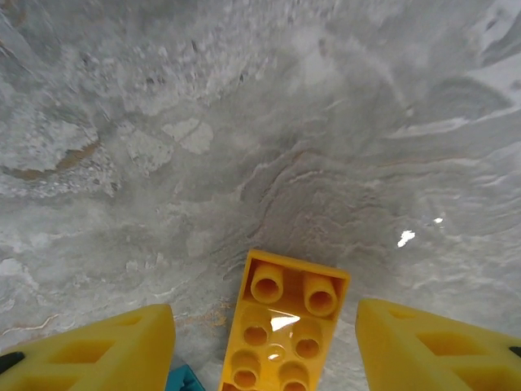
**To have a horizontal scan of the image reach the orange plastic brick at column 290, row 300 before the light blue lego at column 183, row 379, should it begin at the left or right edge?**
right

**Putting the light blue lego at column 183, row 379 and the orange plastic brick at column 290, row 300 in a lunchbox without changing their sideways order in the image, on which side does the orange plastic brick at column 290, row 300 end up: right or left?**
right

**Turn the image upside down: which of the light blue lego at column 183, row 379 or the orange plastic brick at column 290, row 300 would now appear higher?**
the light blue lego

